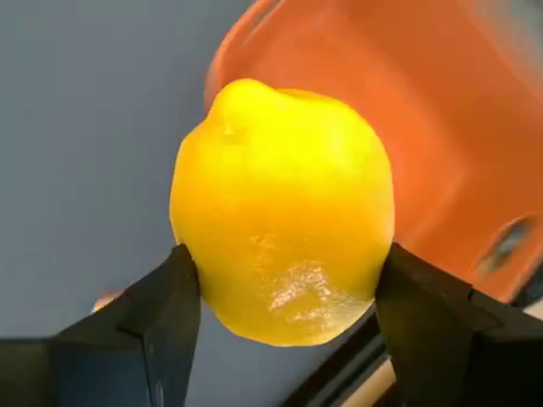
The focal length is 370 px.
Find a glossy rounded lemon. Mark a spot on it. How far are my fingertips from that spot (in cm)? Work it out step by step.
Where the fingertips would meet: at (275, 265), depth ≈ 10.9 cm
Glossy rounded lemon: at (282, 211), depth ≈ 8.3 cm
Forward = object depth − fingertip depth = 8.3 − 10.9 = -2.6 cm
Right of the fingertips ≈ -0.1 cm
Down from the fingertips ≈ -1.6 cm
Straight-line distance = √(forward² + right² + down²) = √((-2.6)² + (-0.1)² + (-1.6)²) = 3.1 cm
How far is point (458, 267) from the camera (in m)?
0.232
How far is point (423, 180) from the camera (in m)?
0.277
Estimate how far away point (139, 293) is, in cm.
7.4
